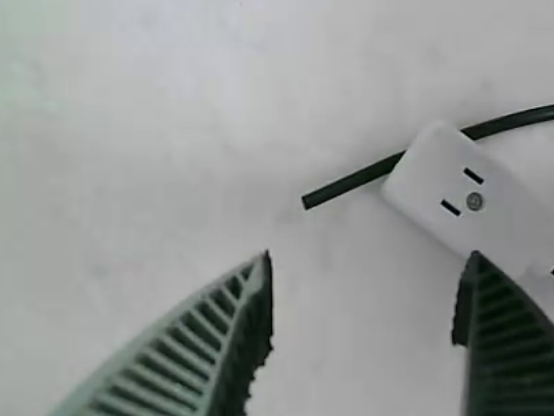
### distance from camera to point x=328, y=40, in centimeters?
19.3 cm, roughly.

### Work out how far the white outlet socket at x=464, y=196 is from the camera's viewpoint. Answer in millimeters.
About 171 mm.

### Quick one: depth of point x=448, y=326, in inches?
I'd say 7.2 in.

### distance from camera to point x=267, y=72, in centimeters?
Approximately 19.3 cm.

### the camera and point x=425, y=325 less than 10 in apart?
yes

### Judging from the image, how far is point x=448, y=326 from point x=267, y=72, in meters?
About 0.094 m, straight-line.

